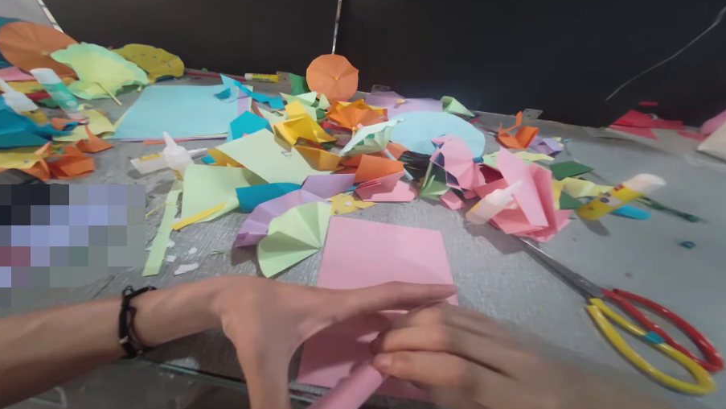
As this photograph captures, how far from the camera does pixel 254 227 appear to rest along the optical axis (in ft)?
0.97

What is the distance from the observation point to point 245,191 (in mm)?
320

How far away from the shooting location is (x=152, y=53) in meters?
0.57

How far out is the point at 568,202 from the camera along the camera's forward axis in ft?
1.69

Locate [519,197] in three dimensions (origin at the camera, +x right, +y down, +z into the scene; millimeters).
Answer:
(192, -13, 353)

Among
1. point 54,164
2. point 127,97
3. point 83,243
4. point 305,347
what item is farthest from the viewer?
point 127,97

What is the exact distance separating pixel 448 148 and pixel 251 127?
321 mm

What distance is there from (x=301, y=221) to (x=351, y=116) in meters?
0.29

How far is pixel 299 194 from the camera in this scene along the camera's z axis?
1.061 ft

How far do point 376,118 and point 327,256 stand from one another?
1.132 feet

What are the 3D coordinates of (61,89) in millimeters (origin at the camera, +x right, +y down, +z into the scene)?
(-523, -265, 365)

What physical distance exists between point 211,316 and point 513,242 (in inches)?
14.65

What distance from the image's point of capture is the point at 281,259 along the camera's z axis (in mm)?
278

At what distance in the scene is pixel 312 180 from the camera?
0.34 m

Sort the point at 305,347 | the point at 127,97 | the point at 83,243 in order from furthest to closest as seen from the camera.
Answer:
the point at 127,97
the point at 83,243
the point at 305,347

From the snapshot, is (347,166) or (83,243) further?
(347,166)

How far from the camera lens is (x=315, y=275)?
11.23 inches

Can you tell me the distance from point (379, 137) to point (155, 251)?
34.6 cm

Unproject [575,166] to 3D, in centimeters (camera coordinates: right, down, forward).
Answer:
(42.1, -10.5, 57.5)

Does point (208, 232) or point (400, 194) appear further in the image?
point (400, 194)

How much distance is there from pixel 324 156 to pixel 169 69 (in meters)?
0.67

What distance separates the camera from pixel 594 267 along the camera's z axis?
38.9cm

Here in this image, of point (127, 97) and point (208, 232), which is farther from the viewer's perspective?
point (127, 97)
